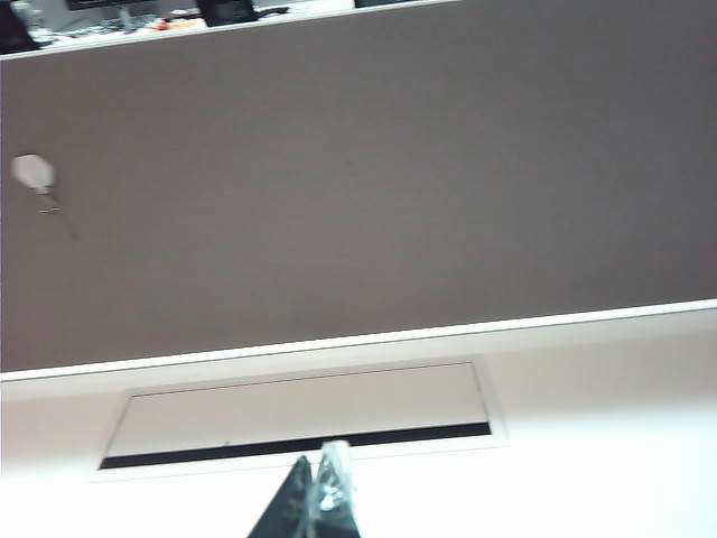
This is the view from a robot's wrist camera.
Between the recessed panel at (303, 414) and the point at (286, 67), the one that lies farther from the camera is the recessed panel at (303, 414).
Between the point at (108, 284) and the recessed panel at (303, 414), the distance is 0.234 m.
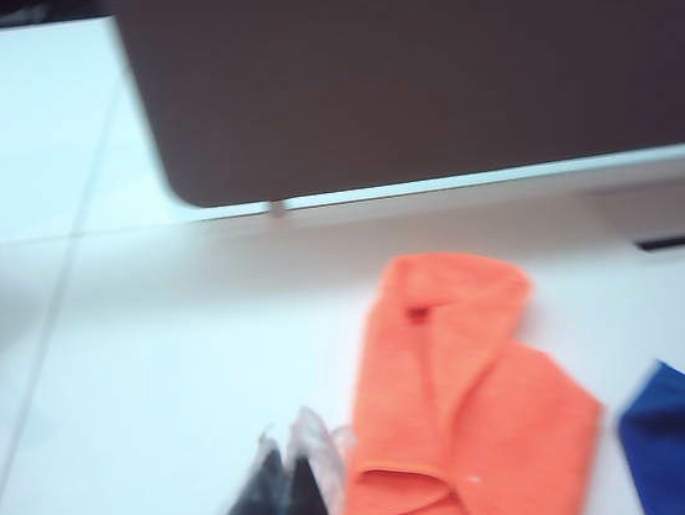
Between the orange cloth at (466, 409) and the partition at (428, 63), the one that lies farther from the camera is the partition.
Between the rag at (674, 447) and the orange cloth at (466, 409), the distance is 0.130 m.
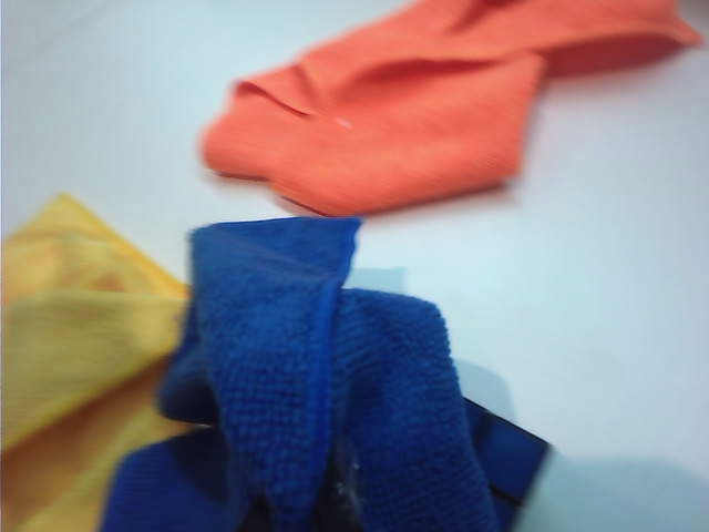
Between the point at (489, 109) and the point at (359, 33), the one that lies farther from the camera is the point at (359, 33).
Between the point at (533, 73) and the rag at (299, 366), the distance is 0.227 m.
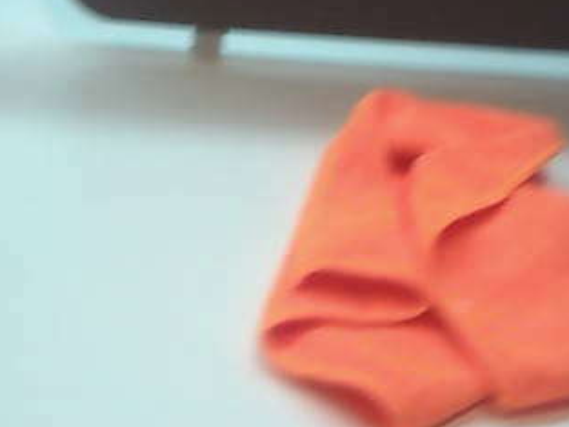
Between the point at (42, 415) and the point at (73, 139), the one that lies farther from the camera is the point at (73, 139).
Between the point at (399, 351) and the point at (306, 178), the distance is 0.164 m.
